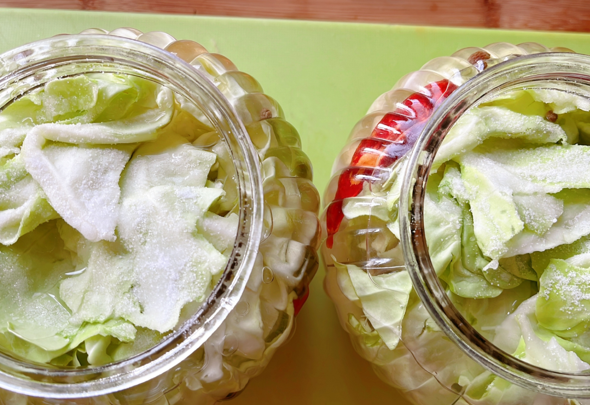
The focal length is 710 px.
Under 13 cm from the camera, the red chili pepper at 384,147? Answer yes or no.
no
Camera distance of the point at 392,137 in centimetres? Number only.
25.8
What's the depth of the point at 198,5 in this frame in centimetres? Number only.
33.6
